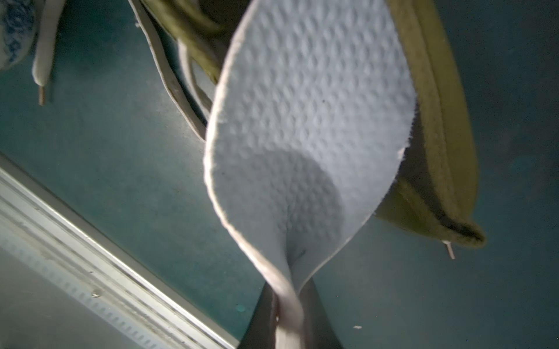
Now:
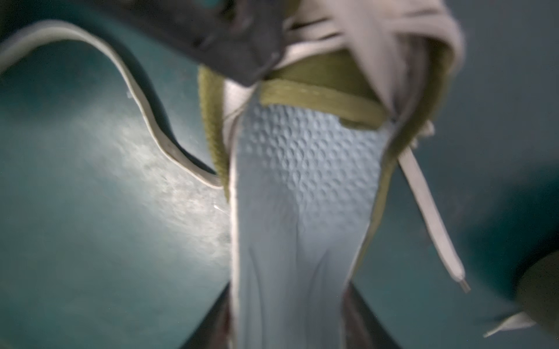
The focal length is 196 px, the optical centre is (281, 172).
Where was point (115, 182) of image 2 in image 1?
[159, 118]
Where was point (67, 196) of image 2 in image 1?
[130, 135]
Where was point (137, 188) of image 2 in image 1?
[176, 121]
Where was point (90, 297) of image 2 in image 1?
[165, 217]
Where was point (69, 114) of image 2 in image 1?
[113, 60]
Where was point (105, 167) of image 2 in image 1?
[149, 105]
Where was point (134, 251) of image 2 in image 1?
[186, 179]
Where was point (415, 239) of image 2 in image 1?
[494, 148]
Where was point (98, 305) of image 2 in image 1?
[171, 223]
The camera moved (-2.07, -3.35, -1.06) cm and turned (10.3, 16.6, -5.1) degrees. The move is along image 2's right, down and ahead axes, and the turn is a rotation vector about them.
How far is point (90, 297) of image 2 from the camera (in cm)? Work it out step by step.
Same point in image 1: (165, 217)
Lens distortion: small, but non-square pixels can throw off triangulation
Depth by eye ≈ 16.2 cm
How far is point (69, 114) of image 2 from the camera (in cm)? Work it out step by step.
Same point in image 1: (113, 60)
Lens distortion: small, but non-square pixels can throw off triangulation
Depth by eye ≈ 13.6 cm
